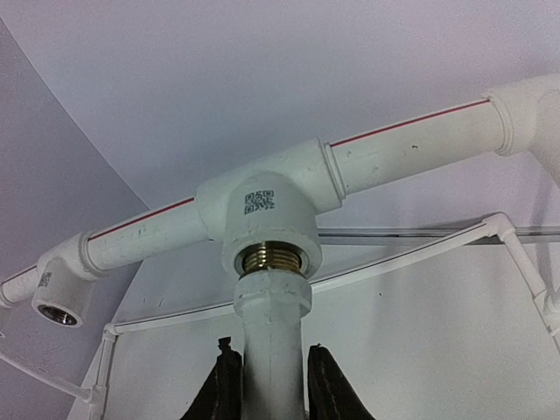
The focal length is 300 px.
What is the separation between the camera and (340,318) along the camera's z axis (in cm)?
48.0

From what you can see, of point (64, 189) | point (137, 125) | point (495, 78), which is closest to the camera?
point (495, 78)

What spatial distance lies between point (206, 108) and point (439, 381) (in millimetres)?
572

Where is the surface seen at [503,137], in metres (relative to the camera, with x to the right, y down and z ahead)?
(0.102, -0.032, 0.104)

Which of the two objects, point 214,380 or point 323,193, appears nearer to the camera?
point 214,380

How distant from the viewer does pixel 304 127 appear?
456 millimetres

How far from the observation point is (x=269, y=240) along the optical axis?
10.7 cm

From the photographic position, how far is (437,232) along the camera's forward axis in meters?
0.51

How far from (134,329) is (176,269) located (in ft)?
0.62

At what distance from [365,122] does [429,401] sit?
416 mm

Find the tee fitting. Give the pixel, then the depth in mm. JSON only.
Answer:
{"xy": [262, 206], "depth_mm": 112}

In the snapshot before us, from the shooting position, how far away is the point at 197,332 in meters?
0.57

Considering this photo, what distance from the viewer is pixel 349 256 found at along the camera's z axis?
22.00 inches

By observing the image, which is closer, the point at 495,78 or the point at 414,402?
the point at 495,78

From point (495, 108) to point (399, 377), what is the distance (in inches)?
16.06

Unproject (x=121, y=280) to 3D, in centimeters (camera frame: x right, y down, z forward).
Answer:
(-42.8, 19.5, 75.9)

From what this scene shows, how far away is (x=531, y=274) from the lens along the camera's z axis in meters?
0.35

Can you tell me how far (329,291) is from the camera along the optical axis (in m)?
0.52
